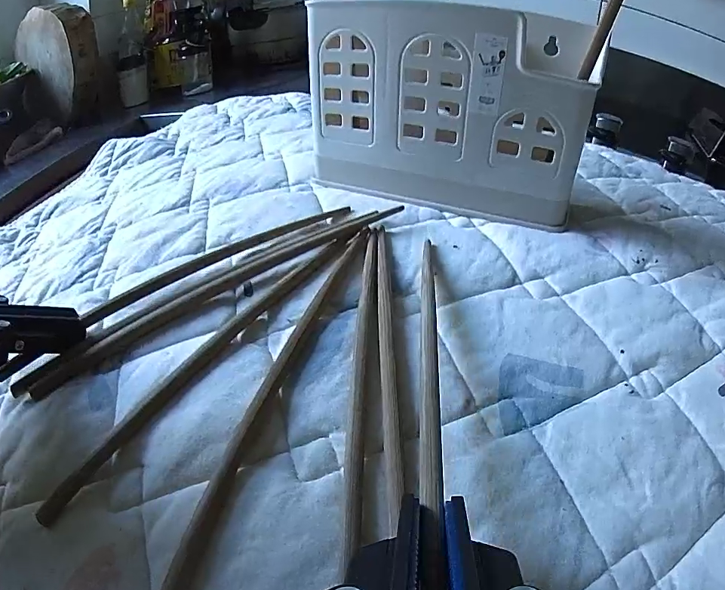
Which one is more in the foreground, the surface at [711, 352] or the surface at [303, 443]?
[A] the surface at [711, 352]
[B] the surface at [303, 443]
B
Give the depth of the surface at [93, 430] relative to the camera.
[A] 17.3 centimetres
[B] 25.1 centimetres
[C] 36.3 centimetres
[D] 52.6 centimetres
A
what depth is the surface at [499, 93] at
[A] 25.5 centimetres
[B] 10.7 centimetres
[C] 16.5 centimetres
A
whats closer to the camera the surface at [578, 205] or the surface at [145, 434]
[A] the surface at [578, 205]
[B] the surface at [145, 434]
B
